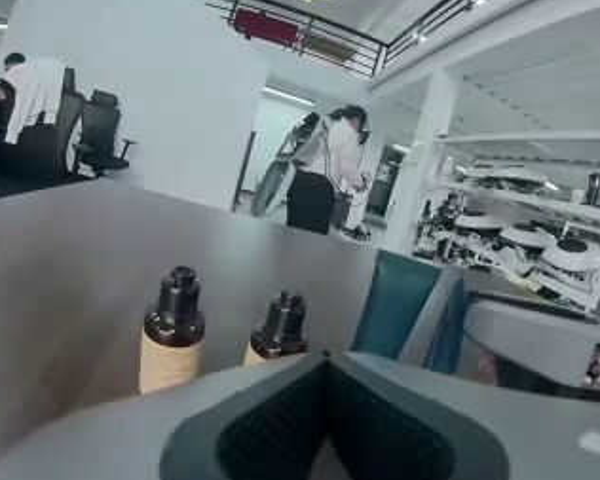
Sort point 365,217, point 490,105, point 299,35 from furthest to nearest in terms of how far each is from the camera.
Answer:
1. point 365,217
2. point 299,35
3. point 490,105

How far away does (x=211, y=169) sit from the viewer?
3364 mm

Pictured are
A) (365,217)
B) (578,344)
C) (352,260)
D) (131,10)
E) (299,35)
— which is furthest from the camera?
(365,217)

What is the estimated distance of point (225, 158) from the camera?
3.36m

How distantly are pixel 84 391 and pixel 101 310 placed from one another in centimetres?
8.2

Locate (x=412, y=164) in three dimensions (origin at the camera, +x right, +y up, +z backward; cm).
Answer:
(116.7, 77.9, -276.0)

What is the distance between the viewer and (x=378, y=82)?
161.12 inches

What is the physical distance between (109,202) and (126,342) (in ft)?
1.19

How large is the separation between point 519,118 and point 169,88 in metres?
4.63

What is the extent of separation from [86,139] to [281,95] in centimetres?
368.0

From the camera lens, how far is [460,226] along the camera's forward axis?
6.594 feet

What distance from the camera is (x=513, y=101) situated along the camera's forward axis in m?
2.80

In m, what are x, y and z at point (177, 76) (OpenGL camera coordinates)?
(-1.469, 1.879, -2.933)

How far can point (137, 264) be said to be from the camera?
28.8 cm

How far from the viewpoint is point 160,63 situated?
9.314 ft

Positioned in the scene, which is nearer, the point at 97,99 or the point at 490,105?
the point at 97,99

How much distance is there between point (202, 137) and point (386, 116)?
151.03 inches

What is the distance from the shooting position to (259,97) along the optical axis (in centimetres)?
322.8

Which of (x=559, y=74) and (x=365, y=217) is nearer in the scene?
(x=559, y=74)

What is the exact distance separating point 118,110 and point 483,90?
441.7 centimetres

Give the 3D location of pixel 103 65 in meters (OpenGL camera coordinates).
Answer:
(-2.371, 1.993, -2.689)

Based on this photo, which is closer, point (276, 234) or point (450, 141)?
point (276, 234)

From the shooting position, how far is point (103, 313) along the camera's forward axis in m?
0.20
